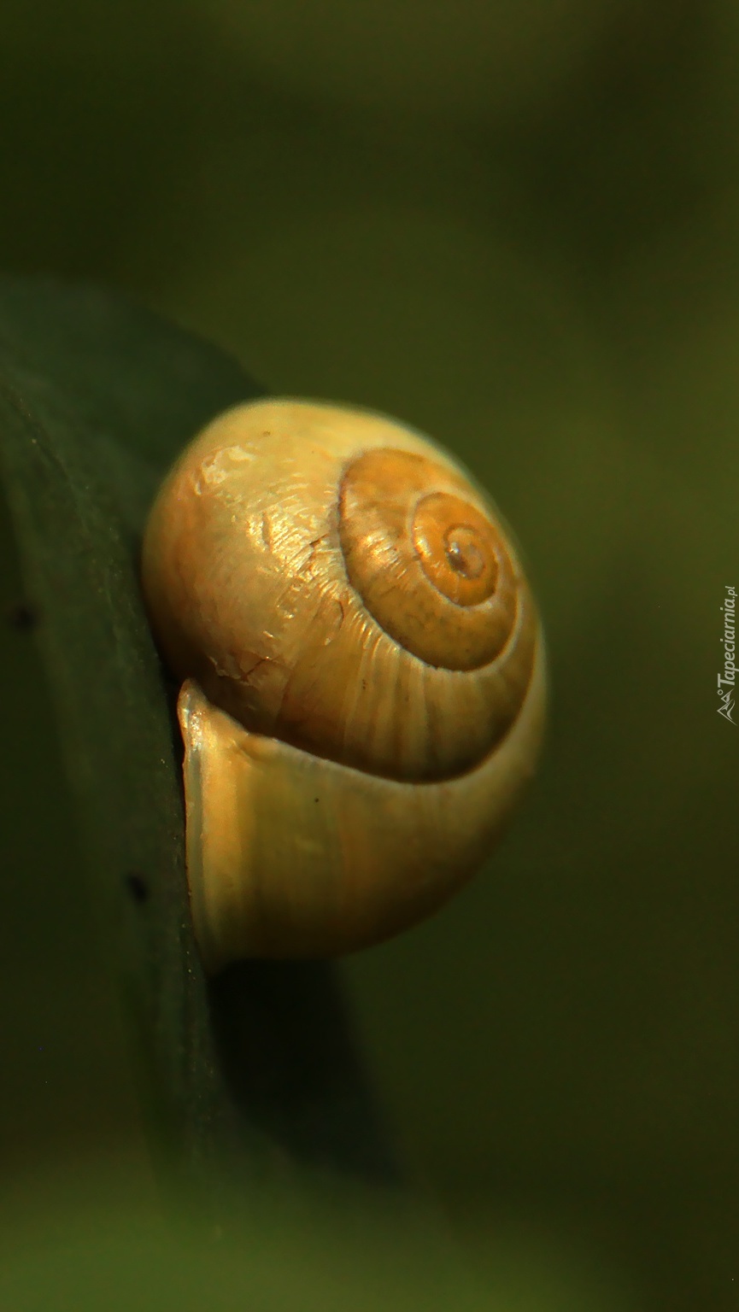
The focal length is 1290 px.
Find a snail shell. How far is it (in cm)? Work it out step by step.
Location: (337, 675)
Endpoints: (325, 407), (348, 950)
Apparent size = sqrt((348 - 325)**2 + (950 - 407)**2) = 543 px
Real size ~ 1.9 cm
Depth = focal length * real size / apparent size = 1290 * 1.9 / 543 = 4.5 cm
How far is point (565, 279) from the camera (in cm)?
5.8
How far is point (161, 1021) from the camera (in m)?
0.040
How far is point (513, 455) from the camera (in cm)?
6.0
